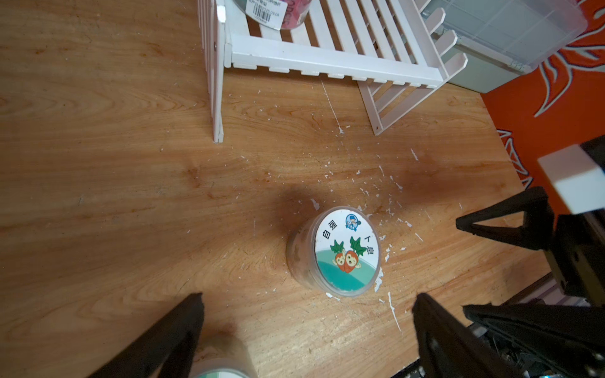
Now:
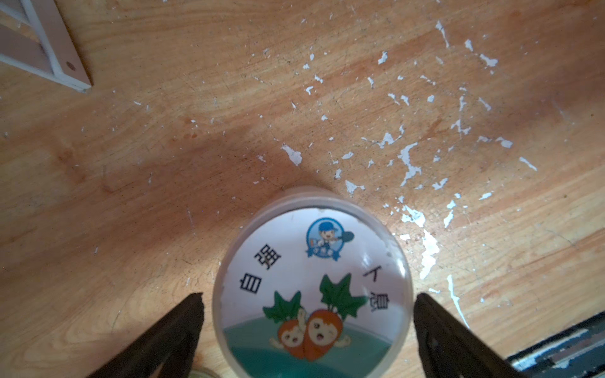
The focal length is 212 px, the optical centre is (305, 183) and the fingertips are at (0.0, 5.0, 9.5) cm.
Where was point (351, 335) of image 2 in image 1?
[361, 263]
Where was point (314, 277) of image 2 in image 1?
[348, 236]
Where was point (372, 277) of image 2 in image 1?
[367, 240]
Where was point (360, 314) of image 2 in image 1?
[364, 254]
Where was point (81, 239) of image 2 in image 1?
[181, 222]
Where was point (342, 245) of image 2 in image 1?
[357, 225]
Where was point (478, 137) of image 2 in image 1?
[397, 218]
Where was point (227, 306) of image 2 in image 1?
[317, 242]
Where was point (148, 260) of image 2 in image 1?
[220, 246]
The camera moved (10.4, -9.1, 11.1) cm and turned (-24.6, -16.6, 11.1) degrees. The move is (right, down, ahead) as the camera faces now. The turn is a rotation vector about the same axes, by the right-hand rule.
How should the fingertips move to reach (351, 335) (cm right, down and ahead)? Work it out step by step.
Same point in image 1: (361, 263)
Lens distortion: small
With the camera's turn undone = (361, 263) rotated by (24.6, 16.6, -11.1) degrees = (436, 153)
Shift in y = 153 - 335 = -182 px
Pixels from centre = 153 - 183 = -30 px
Depth = (focal length * move down - pixels from centre * move ahead) / shift = (212 * (-9.1) - (-30) * 11.1) / (-182) = (-1929.2 - (-333)) / (-182) = -1596.2 / (-182) = 8.8 cm
Right of the camera ≈ 1.9 cm
Down from the camera ≈ 5.9 cm
From the fingertips = (right, down, depth) - fingertips = (1.9, 5.9, 8.8) - (0.0, 5.0, 9.5) = (1.9, 0.9, -0.7) cm
If I closed now, would that point be between the fingertips? yes
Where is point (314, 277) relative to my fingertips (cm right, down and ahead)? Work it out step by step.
Same point in image 1: (348, 236)
Lens distortion: small
With the camera's turn undone = (348, 236) rotated by (24.6, 16.6, -11.1) degrees = (420, 127)
Shift in y = 127 - 277 = -150 px
Pixels from centre = 127 - 183 = -56 px
Depth = (focal length * move down - pixels from centre * move ahead) / shift = (212 * (-9.1) - (-56) * 11.1) / (-150) = (-1929.2 - (-621.6)) / (-150) = -1307.6 / (-150) = 8.7 cm
Right of the camera ≈ 0.4 cm
Down from the camera ≈ 3.6 cm
From the fingertips = (right, down, depth) - fingertips = (0.4, 3.6, 8.7) - (0.0, 5.0, 9.5) = (0.4, -1.4, -0.8) cm
If I closed now, would that point be between the fingertips? maybe
